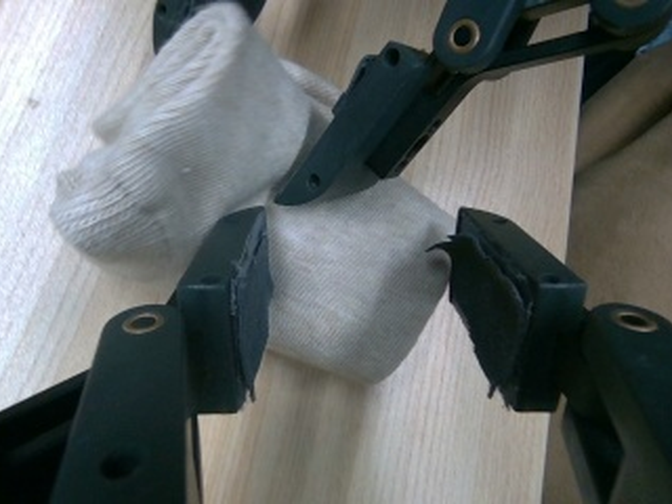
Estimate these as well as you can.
- Is the rolled sock at (345,284) nearer the camera than the spot at pixel (219,183), or is it the reverse? Reply in plain English.
- The spot at pixel (219,183) is closer to the camera.
- In this picture, how far from the camera is the spot at pixel (307,368) in cm? Reply in plain English.
- Maybe 12.0 cm.
- At what distance from the camera does the spot at pixel (148,112) appear in cm? Reply in plain English.
- 7.2 cm from the camera.
